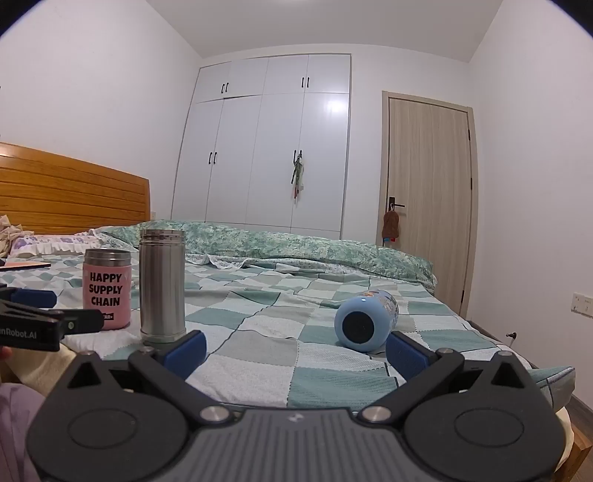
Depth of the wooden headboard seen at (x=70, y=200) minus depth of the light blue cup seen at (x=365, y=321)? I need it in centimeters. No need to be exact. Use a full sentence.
The depth gap between the light blue cup seen at (x=365, y=321) and the farther wooden headboard seen at (x=70, y=200) is 94cm.

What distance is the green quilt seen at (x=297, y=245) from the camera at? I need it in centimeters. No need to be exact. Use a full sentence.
The scene depth at the green quilt seen at (x=297, y=245) is 120cm.

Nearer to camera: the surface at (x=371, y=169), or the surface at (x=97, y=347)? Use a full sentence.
Looking at the surface at (x=371, y=169) and the surface at (x=97, y=347), what sits nearer the lens is the surface at (x=97, y=347).

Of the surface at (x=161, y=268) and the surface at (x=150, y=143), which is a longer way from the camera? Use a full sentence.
Comparing how far the surface at (x=161, y=268) and the surface at (x=150, y=143) are from the camera, the farther is the surface at (x=150, y=143).

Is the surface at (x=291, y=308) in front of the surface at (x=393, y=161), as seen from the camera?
yes

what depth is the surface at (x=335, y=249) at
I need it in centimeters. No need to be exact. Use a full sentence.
The range from the camera to the surface at (x=335, y=249) is 116cm.

